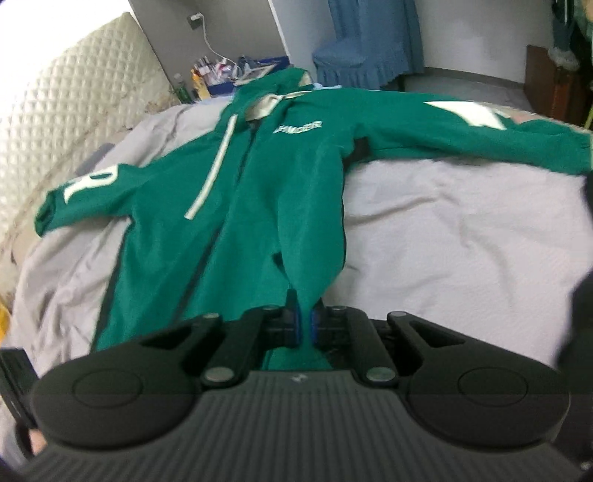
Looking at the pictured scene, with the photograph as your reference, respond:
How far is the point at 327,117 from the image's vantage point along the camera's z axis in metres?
0.44

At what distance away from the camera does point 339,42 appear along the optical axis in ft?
4.70

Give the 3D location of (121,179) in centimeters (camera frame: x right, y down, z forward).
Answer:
(-44.1, -13.5, 55.6)

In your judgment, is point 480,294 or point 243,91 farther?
point 243,91

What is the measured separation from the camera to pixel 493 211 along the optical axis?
28.9cm

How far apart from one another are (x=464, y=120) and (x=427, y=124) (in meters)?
0.09

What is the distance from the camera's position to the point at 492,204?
0.29 m

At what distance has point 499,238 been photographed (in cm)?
26.5

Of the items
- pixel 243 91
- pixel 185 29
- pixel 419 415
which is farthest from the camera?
pixel 185 29

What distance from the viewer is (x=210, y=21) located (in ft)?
3.58

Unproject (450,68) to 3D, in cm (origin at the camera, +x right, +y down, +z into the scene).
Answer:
(111.7, -124.7, 155.5)

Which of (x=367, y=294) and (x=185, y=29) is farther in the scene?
(x=185, y=29)

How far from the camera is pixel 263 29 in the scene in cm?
108.2

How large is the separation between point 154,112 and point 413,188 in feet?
3.83

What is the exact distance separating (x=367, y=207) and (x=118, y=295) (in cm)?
43.1

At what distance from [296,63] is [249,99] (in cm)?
84.9

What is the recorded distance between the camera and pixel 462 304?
0.787 feet

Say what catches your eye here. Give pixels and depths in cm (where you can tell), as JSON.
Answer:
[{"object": "large green zip-up hooded jacket", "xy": [237, 207]}, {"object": "hood", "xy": [281, 89]}, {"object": "pale grey bed cover", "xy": [444, 230], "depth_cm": 30.2}, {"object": "quilted cream headboard", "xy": [63, 96]}]
